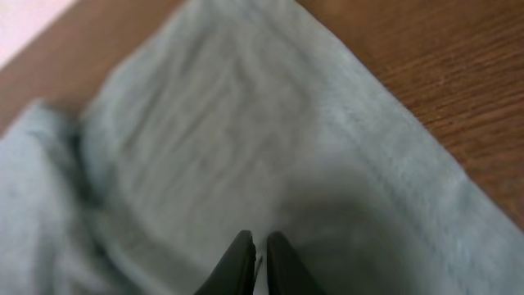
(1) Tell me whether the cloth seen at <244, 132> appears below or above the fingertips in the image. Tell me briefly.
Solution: In the image, the cloth seen at <244, 132> is above the fingertips.
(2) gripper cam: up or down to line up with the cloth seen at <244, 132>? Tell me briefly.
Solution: Up, in the camera frame.
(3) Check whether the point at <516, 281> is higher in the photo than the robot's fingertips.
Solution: No.
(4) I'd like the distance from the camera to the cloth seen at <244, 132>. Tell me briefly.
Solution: Estimated at 120 millimetres.
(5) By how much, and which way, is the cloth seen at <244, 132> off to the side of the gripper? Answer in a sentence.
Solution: That's 7 millimetres to the left.
